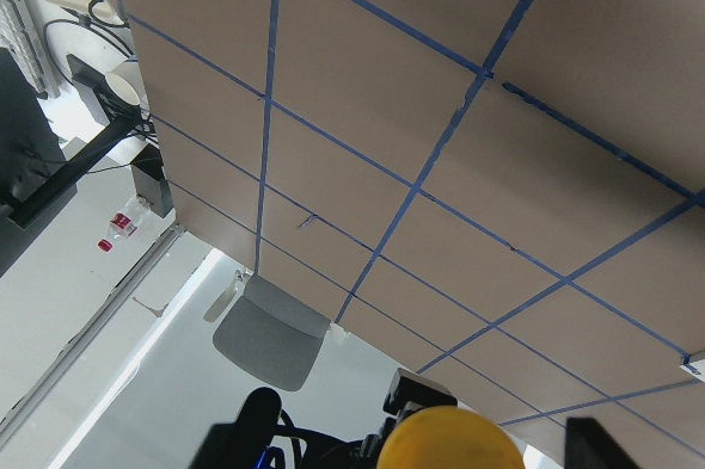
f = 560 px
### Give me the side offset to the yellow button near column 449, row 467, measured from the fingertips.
0.4 inches right

